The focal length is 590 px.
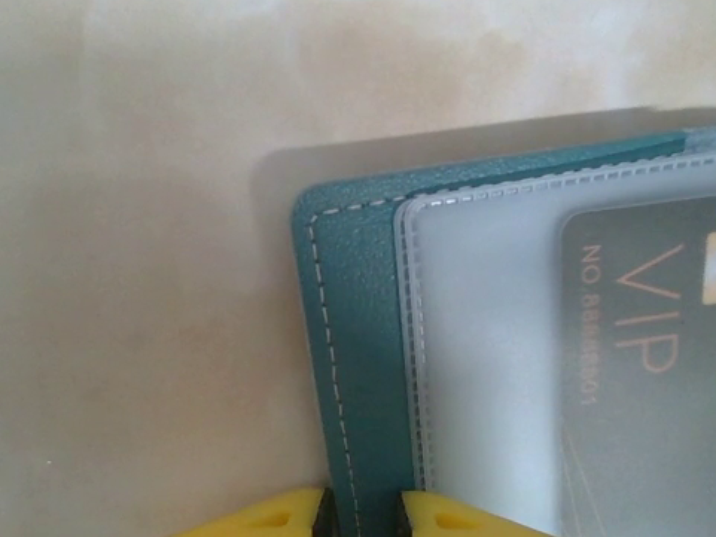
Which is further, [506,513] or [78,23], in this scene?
[506,513]

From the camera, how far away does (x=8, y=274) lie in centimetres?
7.5

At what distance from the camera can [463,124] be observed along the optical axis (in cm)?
8.4

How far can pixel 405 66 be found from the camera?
0.080 meters

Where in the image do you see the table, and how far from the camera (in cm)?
(87, 240), 7.6 cm

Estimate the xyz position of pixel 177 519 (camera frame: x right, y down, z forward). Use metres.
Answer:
(-0.027, 0.038, 0.087)

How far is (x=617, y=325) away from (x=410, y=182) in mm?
38

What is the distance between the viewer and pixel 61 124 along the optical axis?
0.073 metres

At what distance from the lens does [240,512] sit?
7.8 cm

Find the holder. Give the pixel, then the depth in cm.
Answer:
(340, 314), 8.2 cm

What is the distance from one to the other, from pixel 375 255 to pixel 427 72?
2.6 centimetres

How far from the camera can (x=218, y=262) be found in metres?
0.080

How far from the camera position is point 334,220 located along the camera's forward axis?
0.079 meters

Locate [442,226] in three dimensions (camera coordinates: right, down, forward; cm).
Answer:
(1.2, -0.6, 8.1)

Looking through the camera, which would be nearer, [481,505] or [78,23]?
[78,23]

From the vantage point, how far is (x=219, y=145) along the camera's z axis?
77mm

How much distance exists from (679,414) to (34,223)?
0.098 metres
